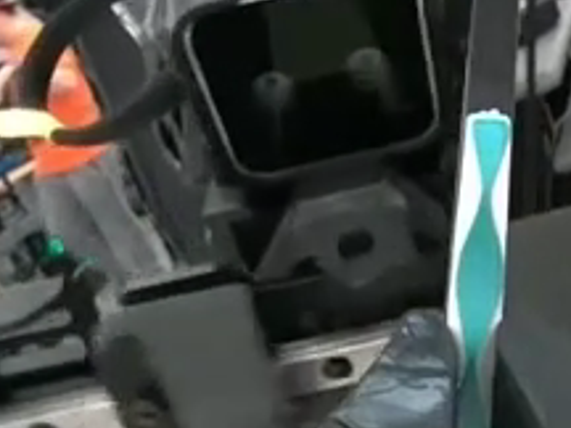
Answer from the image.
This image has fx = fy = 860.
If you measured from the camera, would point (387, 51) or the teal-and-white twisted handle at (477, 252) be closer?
The teal-and-white twisted handle at (477, 252).
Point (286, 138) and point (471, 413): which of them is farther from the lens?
Point (286, 138).
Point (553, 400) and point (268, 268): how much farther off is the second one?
Approximately 97 mm.
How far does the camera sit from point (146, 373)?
Approximately 163 mm.
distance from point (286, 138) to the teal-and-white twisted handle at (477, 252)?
Approximately 78 mm.
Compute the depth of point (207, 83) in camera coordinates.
Approximately 160 mm.
